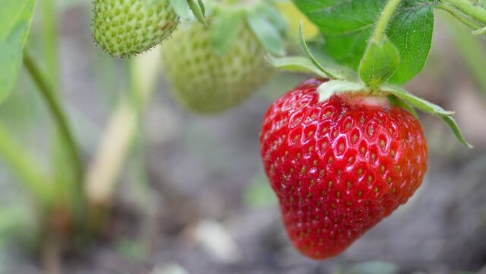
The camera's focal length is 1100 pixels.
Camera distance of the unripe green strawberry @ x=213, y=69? approximately 0.263 m
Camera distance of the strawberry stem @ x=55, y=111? approximately 0.253 m
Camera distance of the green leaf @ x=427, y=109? approximately 0.210 m
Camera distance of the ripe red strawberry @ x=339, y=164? approximately 0.211 m
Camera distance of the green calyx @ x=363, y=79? approximately 0.212 m
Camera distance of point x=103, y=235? approximately 0.322 m
